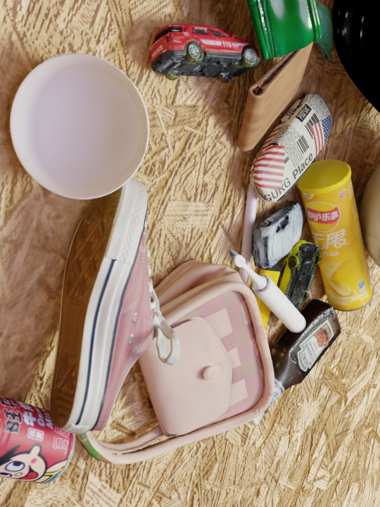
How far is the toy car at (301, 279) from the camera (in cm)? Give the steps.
Endpoints: (314, 243), (295, 307)
Actual size ≈ 9.0 cm
Size in pixels = √((314 − 295)² + (307 − 243)²) = 67 px
Focal length ≈ 650 px
Distance = focal length × actual size ÷ size in pixels = 650 × 9.0 ÷ 67 = 87.3 cm
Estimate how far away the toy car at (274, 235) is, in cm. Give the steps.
Endpoints: (252, 254), (303, 214)
Actual size ≈ 8.0 cm
Size in pixels = √((303 − 252)² + (254 − 214)²) = 65 px
Distance = focal length × actual size ÷ size in pixels = 650 × 8.0 ÷ 65 = 80.0 cm
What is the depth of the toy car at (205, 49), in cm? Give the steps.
Endpoints: (149, 52), (260, 58)
Actual size ≈ 11.3 cm
Size in pixels = √((260 − 149)² + (58 − 52)²) = 111 px
Distance = focal length × actual size ÷ size in pixels = 650 × 11.3 ÷ 111 = 66.2 cm
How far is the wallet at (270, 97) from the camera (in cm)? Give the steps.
Endpoints: (313, 44), (237, 138)
Actual size ≈ 13.6 cm
Size in pixels = √((313 − 237)² + (138 − 44)²) = 121 px
Distance = focal length × actual size ÷ size in pixels = 650 × 13.6 ÷ 121 = 73.1 cm
